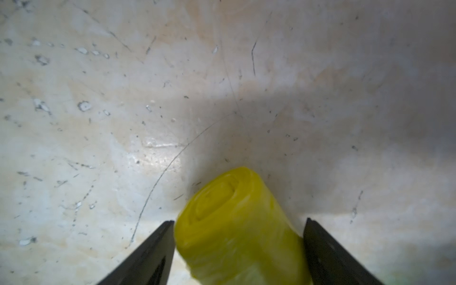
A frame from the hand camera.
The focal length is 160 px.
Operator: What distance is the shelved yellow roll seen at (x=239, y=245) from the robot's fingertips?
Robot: 2.5cm
